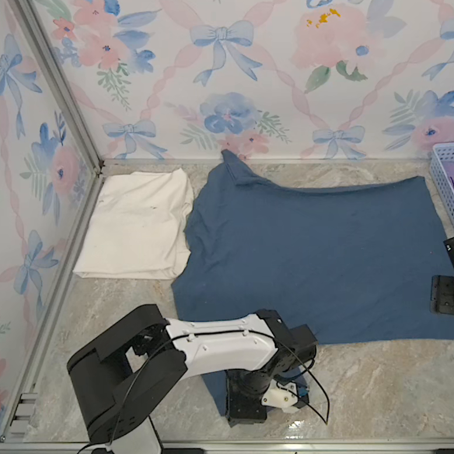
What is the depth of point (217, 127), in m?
1.180
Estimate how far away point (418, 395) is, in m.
0.843
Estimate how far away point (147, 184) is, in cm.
115.5
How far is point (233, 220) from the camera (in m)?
1.112
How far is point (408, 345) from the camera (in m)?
0.902
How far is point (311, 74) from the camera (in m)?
1.059
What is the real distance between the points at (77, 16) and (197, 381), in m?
0.808
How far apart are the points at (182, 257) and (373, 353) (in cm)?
47.4
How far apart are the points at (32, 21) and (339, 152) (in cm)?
80.4
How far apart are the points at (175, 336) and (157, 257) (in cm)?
54.7
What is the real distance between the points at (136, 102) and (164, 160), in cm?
19.9
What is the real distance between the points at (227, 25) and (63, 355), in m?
0.778
